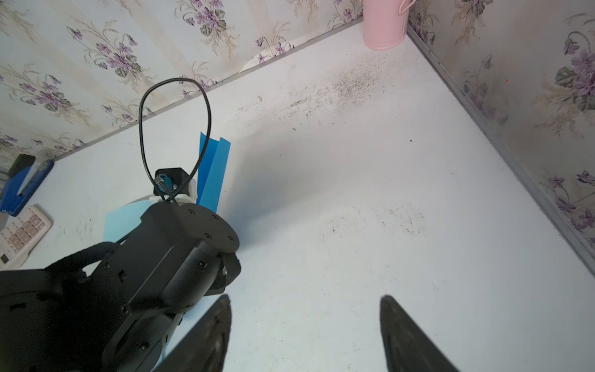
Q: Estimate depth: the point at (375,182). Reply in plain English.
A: I'd estimate 38.1 centimeters.
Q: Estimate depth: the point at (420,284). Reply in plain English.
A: I'd estimate 31.2 centimeters.
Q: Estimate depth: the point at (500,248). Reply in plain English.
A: I'd estimate 30.2 centimeters.
